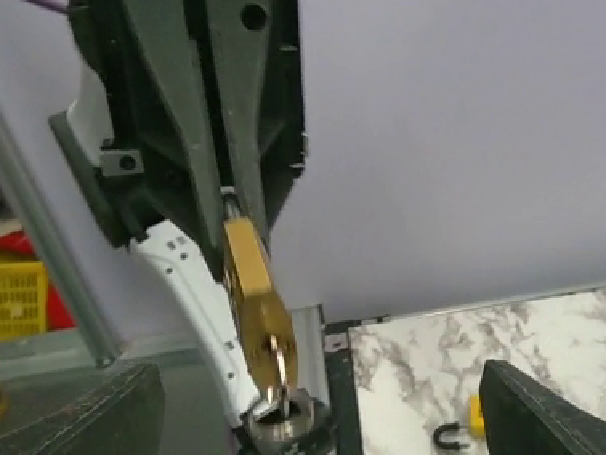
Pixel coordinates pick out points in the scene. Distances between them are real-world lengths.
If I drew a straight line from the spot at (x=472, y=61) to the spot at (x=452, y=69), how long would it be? Around 0.022 m
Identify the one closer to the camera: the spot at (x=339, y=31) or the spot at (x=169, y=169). The spot at (x=169, y=169)
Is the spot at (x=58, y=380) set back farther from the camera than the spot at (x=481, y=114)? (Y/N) Y
